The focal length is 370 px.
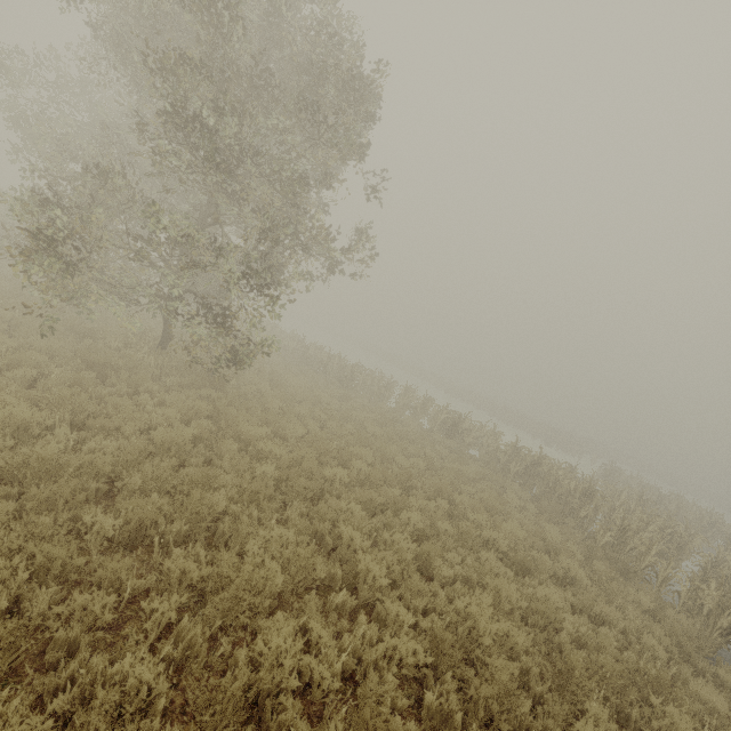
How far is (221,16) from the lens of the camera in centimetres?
789

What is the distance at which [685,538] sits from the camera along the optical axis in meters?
12.5

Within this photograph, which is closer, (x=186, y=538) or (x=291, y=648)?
(x=291, y=648)

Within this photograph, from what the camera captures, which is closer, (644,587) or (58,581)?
(58,581)

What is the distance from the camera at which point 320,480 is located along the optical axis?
8219 millimetres

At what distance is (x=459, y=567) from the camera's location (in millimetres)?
7074

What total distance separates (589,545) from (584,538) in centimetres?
158

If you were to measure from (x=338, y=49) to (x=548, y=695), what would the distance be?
1371 centimetres

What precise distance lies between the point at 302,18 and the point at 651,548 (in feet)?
58.8

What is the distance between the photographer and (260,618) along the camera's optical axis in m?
4.41

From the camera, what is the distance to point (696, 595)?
8.80 metres

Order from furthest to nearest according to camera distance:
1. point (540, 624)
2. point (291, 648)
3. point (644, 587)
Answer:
point (644, 587), point (540, 624), point (291, 648)

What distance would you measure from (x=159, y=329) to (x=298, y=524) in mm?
12399

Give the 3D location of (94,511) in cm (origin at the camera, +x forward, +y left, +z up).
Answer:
(480, 356, -191)

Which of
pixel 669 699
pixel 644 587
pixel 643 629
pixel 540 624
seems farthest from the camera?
pixel 644 587

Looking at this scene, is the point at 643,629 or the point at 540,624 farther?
the point at 643,629

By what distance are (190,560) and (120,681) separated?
127 centimetres

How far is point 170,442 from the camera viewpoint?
23.7 ft

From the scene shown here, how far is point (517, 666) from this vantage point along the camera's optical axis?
5.28 metres

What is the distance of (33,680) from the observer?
10.3 ft

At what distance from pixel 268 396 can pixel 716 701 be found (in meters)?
11.8

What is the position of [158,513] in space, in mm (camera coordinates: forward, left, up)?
(5227, 2964, -2115)

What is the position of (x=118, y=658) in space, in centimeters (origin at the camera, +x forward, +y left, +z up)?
(336, 227, -269)
